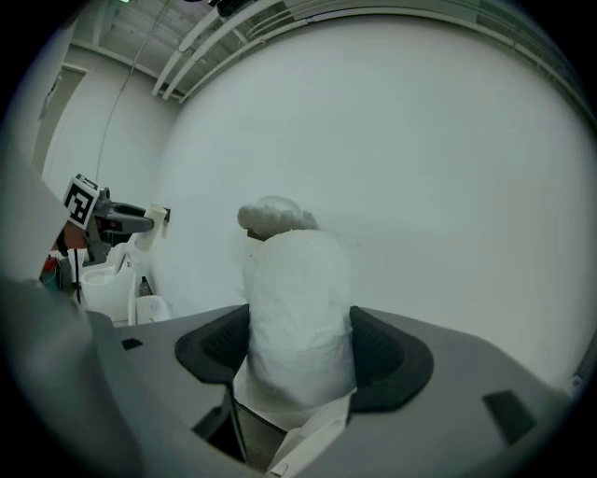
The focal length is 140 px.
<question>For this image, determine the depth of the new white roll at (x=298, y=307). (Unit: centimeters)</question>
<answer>about 7.4 cm</answer>
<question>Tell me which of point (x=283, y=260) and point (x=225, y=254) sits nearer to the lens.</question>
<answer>point (x=283, y=260)</answer>
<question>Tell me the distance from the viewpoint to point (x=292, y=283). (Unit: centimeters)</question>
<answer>about 7.7 cm</answer>
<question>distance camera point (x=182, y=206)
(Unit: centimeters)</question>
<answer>about 69.1 cm</answer>
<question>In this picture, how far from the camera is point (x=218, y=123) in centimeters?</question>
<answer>about 59.1 cm</answer>
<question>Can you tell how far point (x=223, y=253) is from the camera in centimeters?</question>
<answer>about 49.5 cm</answer>
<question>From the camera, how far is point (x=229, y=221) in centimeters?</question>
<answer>about 48.4 cm</answer>
